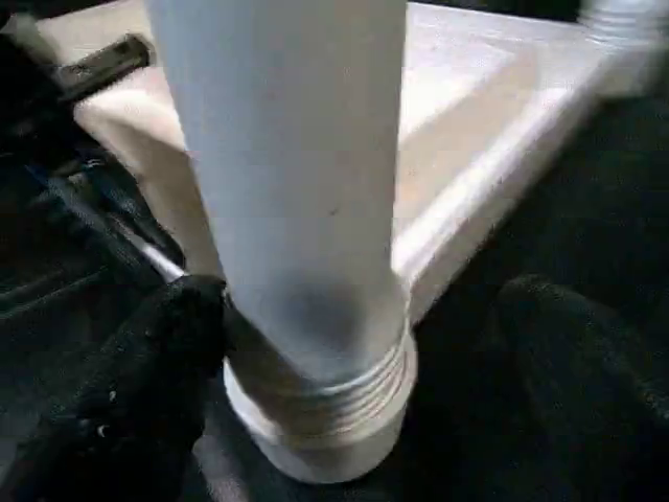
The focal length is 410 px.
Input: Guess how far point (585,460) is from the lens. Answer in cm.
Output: roughly 7.0 centimeters
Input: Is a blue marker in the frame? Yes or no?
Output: no
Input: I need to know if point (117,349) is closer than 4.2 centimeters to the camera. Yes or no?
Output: no
